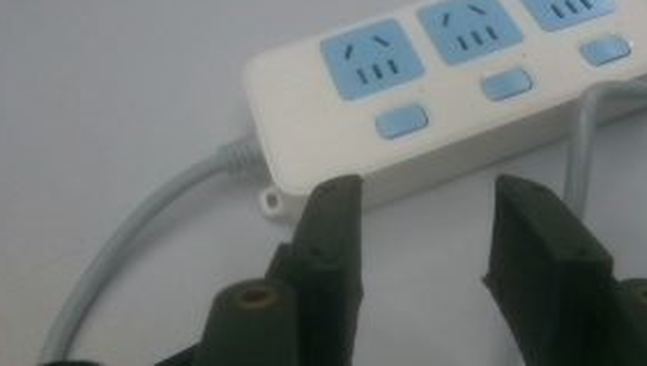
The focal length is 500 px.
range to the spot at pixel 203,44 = 260 millimetres
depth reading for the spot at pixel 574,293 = 69 millimetres
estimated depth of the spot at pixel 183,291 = 195 millimetres
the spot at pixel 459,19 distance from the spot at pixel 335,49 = 52 millimetres
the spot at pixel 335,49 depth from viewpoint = 201 millimetres
